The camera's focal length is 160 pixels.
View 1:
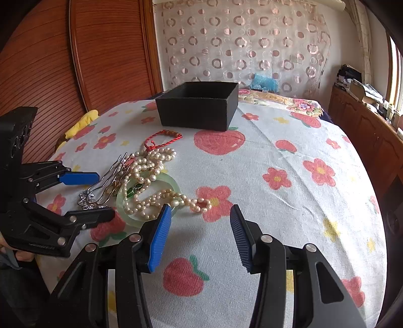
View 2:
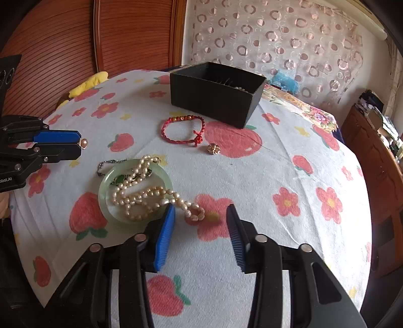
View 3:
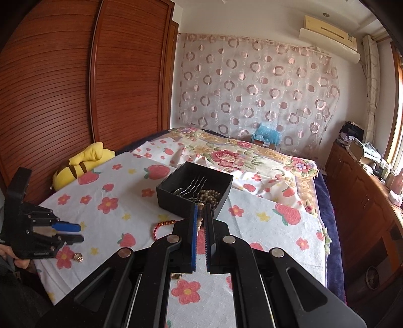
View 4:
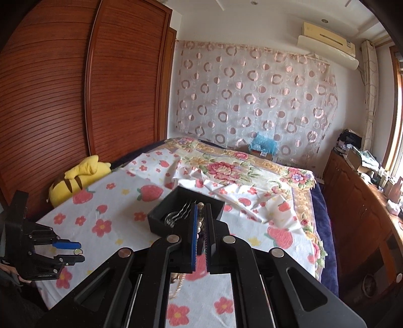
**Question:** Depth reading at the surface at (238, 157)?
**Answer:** 1401 mm

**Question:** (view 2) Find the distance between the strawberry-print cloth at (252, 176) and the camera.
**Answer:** 159 mm

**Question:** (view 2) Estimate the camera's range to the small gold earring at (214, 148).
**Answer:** 174 mm

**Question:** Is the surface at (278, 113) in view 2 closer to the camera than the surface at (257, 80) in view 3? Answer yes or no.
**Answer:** Yes

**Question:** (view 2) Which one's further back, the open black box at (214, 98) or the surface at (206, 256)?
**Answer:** The open black box at (214, 98)

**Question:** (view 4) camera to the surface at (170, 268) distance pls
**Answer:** 65 mm

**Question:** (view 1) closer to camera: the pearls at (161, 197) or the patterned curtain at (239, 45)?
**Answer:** The pearls

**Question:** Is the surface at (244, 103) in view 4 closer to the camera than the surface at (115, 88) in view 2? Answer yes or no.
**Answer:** No

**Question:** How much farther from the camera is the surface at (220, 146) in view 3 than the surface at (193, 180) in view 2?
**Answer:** 1210 mm

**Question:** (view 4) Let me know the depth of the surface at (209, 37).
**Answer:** 1605 mm

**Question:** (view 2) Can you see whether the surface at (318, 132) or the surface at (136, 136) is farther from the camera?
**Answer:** The surface at (318, 132)

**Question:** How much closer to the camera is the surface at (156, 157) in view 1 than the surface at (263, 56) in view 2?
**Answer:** 1232 mm

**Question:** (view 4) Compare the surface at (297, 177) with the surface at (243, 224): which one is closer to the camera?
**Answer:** The surface at (243, 224)

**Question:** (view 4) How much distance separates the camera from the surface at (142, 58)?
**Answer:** 916 mm

